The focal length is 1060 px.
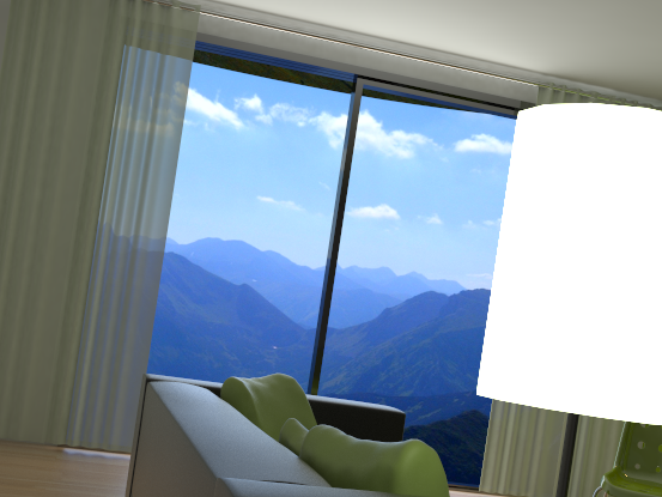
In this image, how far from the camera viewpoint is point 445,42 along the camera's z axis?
6270 mm

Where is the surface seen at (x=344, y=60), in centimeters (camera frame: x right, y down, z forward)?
(8, -113, 649)

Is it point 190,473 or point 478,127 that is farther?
point 478,127

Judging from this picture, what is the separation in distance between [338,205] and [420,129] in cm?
656

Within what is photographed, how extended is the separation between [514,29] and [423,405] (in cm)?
743

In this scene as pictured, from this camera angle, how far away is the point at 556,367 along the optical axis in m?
1.34

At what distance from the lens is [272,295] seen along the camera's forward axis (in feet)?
41.4

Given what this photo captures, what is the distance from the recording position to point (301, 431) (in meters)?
2.61

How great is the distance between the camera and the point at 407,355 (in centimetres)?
1266

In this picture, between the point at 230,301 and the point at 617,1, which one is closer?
the point at 617,1

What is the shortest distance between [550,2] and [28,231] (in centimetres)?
302

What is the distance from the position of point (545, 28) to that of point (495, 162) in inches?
278

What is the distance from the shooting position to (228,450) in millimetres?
2188

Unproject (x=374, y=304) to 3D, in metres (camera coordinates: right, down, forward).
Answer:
(0.52, 0.68, 12.72)

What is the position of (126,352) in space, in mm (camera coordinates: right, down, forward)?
(-1154, 589, 5982)

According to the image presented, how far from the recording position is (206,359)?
12.4 meters

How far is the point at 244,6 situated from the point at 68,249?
1.70m

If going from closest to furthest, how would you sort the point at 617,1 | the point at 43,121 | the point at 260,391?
the point at 260,391
the point at 617,1
the point at 43,121

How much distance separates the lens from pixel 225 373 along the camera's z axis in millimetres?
12462

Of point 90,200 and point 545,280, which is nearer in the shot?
point 545,280

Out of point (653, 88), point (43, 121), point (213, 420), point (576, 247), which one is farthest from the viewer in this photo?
point (653, 88)

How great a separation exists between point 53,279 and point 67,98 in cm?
100

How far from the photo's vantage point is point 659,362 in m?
1.35
